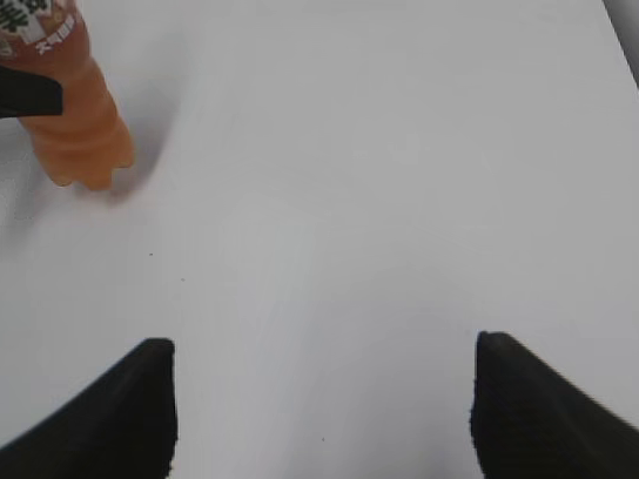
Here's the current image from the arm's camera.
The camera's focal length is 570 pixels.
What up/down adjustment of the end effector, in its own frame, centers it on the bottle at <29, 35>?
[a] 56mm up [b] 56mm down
a
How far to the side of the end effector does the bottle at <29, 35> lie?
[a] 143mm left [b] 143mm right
a
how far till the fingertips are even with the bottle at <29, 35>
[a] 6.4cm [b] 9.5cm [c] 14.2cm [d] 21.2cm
d
